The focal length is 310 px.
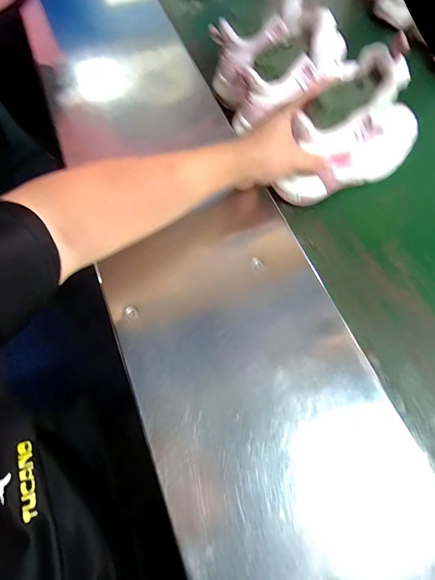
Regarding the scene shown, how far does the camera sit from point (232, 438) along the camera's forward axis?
13.20 inches

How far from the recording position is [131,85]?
106.3cm

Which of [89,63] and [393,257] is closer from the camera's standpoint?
[393,257]

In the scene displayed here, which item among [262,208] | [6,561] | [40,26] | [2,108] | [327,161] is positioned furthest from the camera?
[2,108]

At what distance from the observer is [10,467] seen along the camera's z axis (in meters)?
0.252

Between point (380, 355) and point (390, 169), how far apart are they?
26.2cm

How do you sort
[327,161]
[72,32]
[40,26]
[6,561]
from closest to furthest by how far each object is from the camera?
[6,561] → [327,161] → [40,26] → [72,32]

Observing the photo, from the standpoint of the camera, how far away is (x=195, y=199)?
0.339 metres

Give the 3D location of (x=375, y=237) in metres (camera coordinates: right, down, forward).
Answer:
(0.211, -0.070, 0.414)

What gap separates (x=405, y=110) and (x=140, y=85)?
94.9cm

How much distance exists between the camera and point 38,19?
60.2 centimetres

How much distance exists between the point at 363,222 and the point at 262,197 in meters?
0.141

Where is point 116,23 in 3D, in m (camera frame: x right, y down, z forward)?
(-0.306, -0.808, 0.943)

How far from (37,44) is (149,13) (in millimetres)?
502

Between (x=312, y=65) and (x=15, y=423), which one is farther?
(x=312, y=65)

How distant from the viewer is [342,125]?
0.346 m

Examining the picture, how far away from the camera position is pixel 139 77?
41.45 inches

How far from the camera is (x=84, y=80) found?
102.2 cm

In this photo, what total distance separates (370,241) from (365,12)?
1.591 feet

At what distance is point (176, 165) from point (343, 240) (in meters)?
0.240

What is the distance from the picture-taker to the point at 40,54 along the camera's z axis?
62.2 cm

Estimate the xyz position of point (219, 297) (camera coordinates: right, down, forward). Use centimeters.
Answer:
(0.2, 0.9, 40.8)

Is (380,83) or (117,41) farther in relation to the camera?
(117,41)
